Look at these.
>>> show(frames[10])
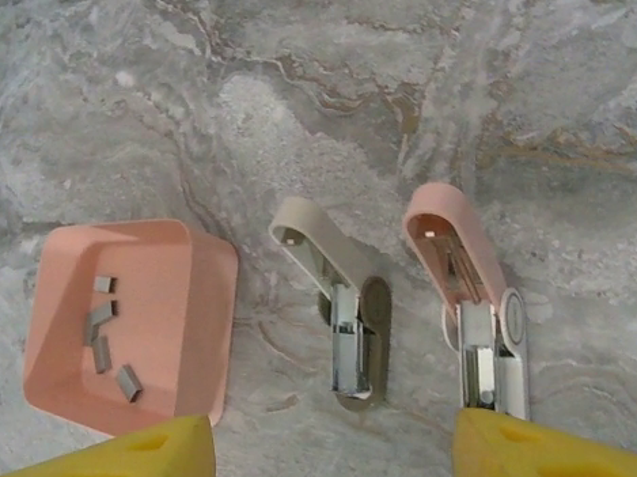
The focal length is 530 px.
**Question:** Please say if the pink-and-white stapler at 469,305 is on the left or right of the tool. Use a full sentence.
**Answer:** Aligning the TCP with the pink-and-white stapler at 469,305 requires a shift to the right.

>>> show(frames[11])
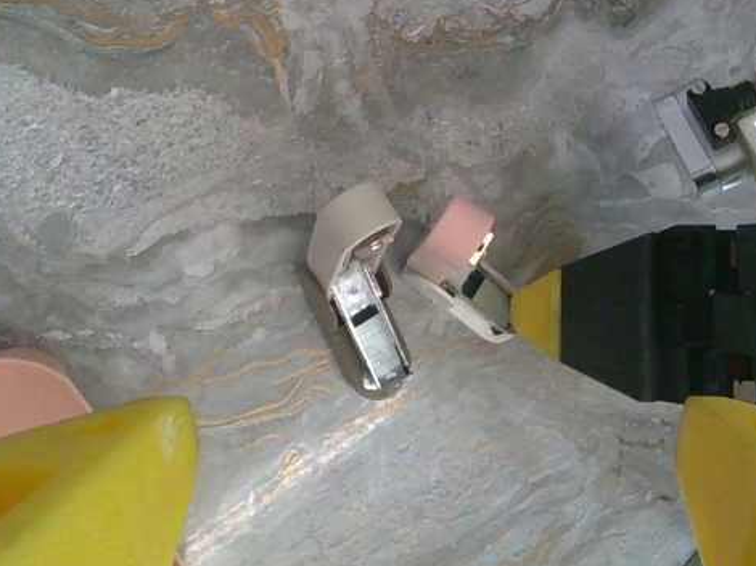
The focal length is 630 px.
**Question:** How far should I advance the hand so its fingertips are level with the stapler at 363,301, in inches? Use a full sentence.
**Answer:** In the pointing direction, the distance still to close between the jaws and the stapler at 363,301 is 5.2 in.

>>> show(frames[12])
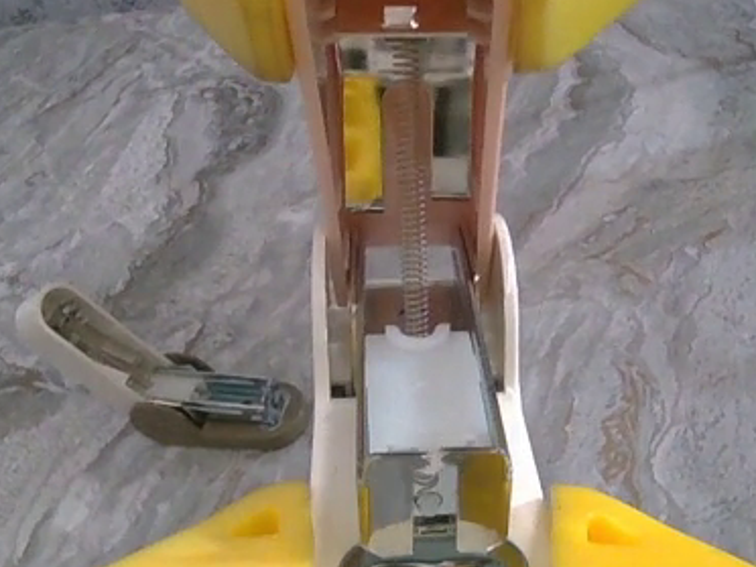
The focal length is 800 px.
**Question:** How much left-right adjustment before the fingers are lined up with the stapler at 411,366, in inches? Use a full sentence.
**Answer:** The lateral shift required before the jaws line up with the stapler at 411,366 is 0.1 in left.

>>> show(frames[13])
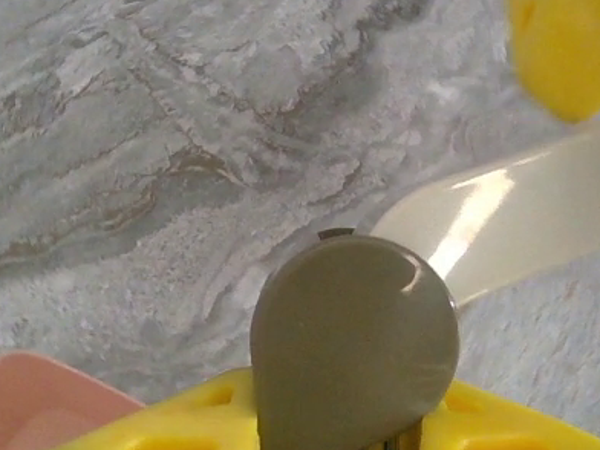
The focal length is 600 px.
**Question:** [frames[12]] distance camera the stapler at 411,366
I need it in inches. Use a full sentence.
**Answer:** The stapler at 411,366 appears at a camera distance of 3.2 in.

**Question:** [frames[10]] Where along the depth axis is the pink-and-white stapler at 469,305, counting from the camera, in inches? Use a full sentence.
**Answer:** The camera is separated from the pink-and-white stapler at 469,305 by 8.7 in.

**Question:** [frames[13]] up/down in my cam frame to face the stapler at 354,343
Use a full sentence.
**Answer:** To be aimed dead at the stapler at 354,343, I should move in my camera view up.

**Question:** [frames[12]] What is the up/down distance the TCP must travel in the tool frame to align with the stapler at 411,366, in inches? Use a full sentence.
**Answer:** According to the wrist camera, the stapler at 411,366 sits relative to the claw's center line at 1.0 in up.

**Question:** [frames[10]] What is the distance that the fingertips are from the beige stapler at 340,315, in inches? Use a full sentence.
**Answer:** Measured at the fingertips, my distance to the beige stapler at 340,315 is 6.5 in.

